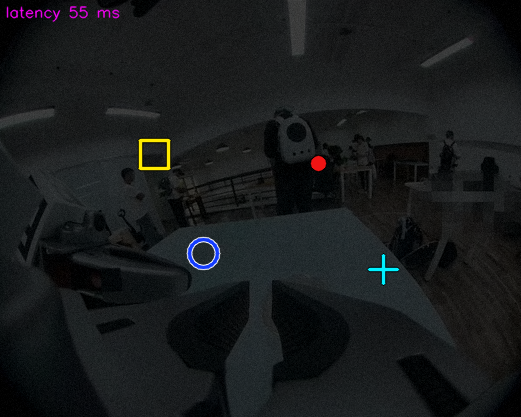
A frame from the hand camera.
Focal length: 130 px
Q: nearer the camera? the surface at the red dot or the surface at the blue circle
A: surface at the blue circle
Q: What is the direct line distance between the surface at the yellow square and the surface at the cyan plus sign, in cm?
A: 440.3
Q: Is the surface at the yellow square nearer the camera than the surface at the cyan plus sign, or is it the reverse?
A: surface at the cyan plus sign
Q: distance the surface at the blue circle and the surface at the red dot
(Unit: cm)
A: 281.1
